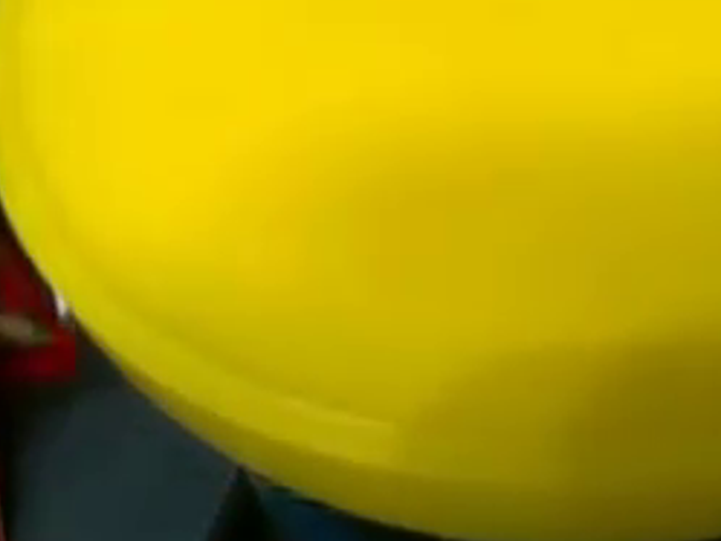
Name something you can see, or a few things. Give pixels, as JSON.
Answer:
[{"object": "yellow-lidded dark green cardboard tube", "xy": [566, 157]}]

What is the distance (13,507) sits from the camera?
439mm

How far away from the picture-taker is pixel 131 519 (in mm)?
408

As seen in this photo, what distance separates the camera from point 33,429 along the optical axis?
0.481m

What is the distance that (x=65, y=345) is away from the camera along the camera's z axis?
51.6 cm
